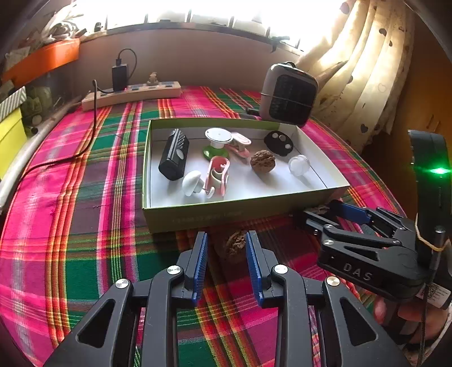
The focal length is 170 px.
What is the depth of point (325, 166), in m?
0.229
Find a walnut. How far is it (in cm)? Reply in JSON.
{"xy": [262, 161], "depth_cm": 20.2}
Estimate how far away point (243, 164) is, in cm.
22.5
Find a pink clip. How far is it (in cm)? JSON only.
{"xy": [217, 174], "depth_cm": 18.3}
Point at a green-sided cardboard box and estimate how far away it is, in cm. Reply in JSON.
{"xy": [300, 192], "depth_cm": 15.5}
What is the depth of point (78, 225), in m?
0.123
